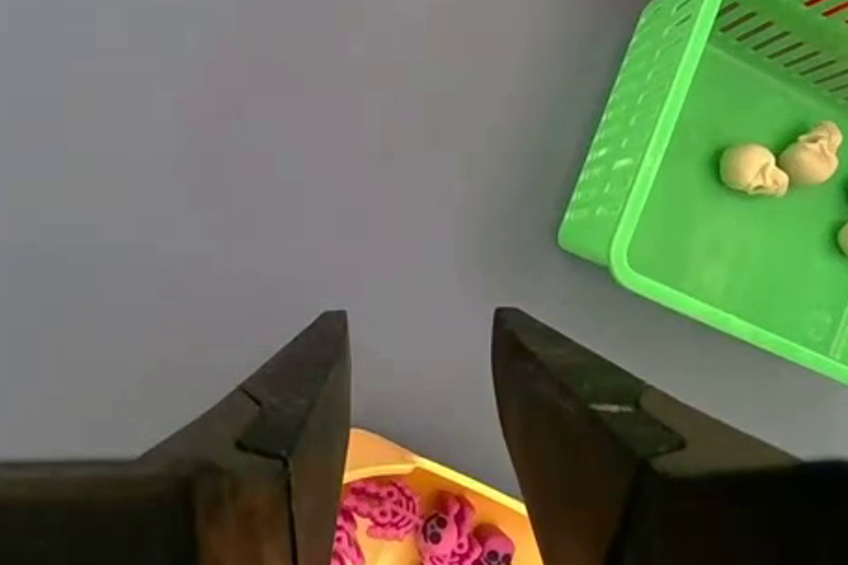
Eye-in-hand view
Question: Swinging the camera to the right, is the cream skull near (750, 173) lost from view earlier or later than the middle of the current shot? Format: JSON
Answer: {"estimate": "later"}

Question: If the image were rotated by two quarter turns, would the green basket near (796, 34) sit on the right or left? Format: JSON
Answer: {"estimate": "left"}

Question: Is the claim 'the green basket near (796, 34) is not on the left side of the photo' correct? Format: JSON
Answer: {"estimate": "yes"}

